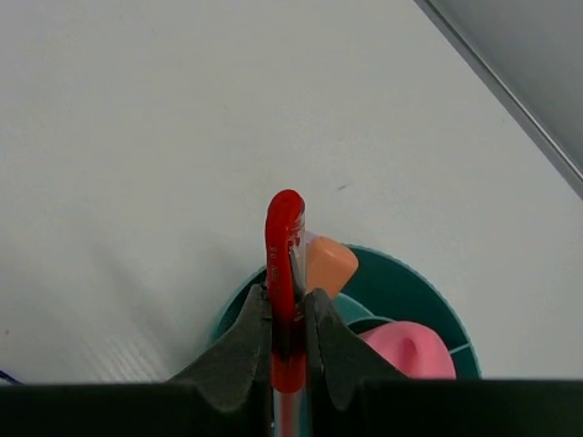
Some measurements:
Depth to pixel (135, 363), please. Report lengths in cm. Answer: Its depth is about 28.9 cm.
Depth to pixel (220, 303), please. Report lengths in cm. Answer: Its depth is about 31.9 cm.
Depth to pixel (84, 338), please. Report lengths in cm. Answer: Its depth is about 28.5 cm.
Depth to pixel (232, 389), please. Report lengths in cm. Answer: Its depth is about 7.7 cm.
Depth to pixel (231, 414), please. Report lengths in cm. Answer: Its depth is about 5.8 cm.
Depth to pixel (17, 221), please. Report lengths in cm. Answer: Its depth is about 29.8 cm.
